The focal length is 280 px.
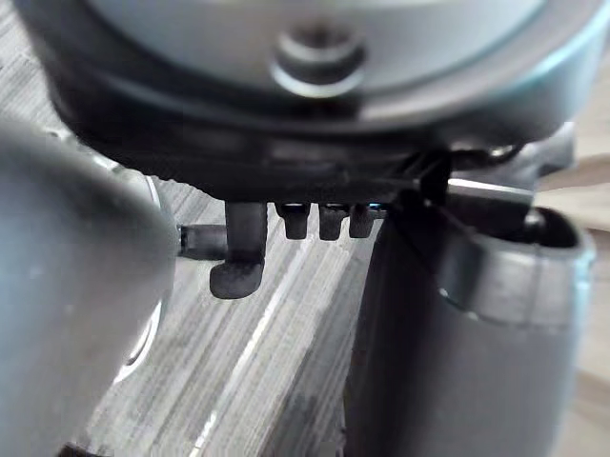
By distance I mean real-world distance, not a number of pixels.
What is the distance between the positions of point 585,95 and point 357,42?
0.129 ft

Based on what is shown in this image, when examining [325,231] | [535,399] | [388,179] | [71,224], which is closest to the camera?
[535,399]

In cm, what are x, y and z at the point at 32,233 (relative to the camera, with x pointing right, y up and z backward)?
(-8.0, 0.3, -7.9)

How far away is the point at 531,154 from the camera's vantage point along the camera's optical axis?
5.1 centimetres

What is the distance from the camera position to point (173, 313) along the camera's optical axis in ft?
1.894

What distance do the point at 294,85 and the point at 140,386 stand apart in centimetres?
67.6

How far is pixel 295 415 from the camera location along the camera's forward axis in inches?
24.07

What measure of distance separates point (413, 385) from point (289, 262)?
608 millimetres

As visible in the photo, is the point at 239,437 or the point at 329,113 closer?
the point at 329,113

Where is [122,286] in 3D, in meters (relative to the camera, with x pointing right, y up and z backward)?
(-0.076, -0.016, -0.111)

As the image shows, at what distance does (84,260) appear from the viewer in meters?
0.093

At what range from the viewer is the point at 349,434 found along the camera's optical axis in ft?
0.223

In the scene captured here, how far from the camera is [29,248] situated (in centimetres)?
7.8

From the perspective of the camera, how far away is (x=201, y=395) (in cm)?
57.4

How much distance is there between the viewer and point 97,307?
0.326ft

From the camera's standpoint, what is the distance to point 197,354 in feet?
1.905

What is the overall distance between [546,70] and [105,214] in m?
0.131

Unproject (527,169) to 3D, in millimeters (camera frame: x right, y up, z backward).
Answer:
(37, 13, -51)

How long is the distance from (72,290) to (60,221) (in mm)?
22

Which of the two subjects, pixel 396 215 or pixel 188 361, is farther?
pixel 188 361

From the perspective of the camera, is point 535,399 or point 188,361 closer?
point 535,399

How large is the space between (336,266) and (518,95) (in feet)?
2.095

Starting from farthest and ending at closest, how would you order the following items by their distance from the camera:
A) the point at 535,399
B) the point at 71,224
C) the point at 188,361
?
the point at 188,361 → the point at 71,224 → the point at 535,399
